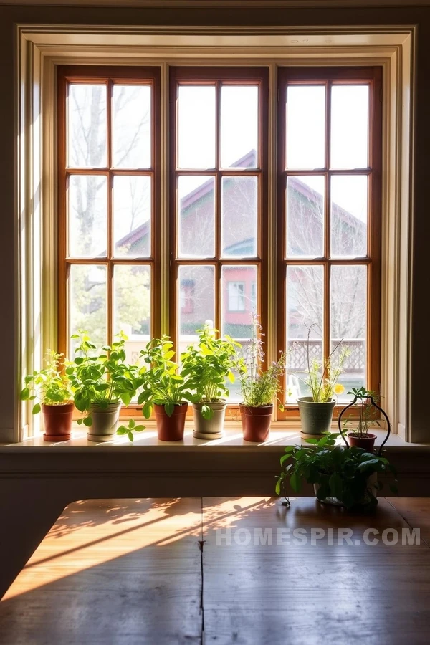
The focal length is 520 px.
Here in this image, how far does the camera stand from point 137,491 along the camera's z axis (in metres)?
2.49

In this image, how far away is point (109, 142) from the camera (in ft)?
9.05

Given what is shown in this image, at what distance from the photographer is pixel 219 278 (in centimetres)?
278

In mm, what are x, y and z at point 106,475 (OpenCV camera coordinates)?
(-522, 736, 2488)

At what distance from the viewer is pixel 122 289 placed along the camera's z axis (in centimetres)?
280

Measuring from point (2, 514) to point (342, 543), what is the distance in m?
1.67

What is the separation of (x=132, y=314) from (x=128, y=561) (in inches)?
59.5

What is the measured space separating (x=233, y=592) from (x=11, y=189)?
203 cm

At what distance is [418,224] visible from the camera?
2486mm

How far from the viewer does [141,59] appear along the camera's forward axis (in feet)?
8.92

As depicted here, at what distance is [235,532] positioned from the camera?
168 centimetres

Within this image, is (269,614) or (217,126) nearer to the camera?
(269,614)

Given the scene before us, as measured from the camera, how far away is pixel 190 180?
2.80m

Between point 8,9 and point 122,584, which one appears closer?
point 122,584

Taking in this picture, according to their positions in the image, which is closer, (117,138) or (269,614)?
(269,614)

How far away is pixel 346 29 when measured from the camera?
2467mm

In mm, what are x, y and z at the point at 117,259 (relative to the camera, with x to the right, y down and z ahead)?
(-522, -341, 2779)

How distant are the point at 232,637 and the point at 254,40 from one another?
2.50m

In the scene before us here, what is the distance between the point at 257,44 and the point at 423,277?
142 centimetres

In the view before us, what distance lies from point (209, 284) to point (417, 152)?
121cm

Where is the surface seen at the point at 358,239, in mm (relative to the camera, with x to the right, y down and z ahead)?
(778, -448, 2801)
